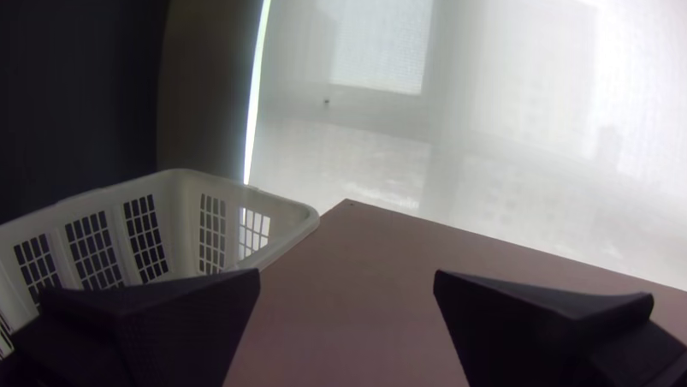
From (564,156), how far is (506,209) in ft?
0.62

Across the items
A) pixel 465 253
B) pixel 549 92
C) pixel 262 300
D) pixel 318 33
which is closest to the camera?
pixel 262 300

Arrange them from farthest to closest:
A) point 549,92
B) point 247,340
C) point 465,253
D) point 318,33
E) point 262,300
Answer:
point 318,33 → point 549,92 → point 465,253 → point 262,300 → point 247,340

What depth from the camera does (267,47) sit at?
29.02 inches

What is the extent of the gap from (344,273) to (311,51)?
0.58m

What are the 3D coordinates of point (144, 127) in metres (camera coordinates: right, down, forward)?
(-0.787, -0.268, 0.956)

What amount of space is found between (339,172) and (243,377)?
0.59m

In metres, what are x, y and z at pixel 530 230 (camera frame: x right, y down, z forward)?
(0.436, 0.084, 0.588)

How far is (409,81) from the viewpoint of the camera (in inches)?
24.55

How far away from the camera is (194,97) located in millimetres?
882

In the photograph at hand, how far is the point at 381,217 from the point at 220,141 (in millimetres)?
616

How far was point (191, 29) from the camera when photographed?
83.6 cm

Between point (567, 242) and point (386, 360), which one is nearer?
point (386, 360)

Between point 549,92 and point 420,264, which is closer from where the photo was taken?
point 420,264

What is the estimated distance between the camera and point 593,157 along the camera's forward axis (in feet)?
1.62

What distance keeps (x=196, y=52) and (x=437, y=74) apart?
787 mm

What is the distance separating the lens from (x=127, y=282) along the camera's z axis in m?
0.48

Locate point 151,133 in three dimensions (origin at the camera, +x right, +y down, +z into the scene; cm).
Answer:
(-77.4, -24.9, 99.1)

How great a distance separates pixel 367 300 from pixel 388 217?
0.795ft

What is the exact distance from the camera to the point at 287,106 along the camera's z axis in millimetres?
753

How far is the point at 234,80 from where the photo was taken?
2.629 feet

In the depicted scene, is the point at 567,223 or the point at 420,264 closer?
the point at 420,264

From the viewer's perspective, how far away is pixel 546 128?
0.53 m
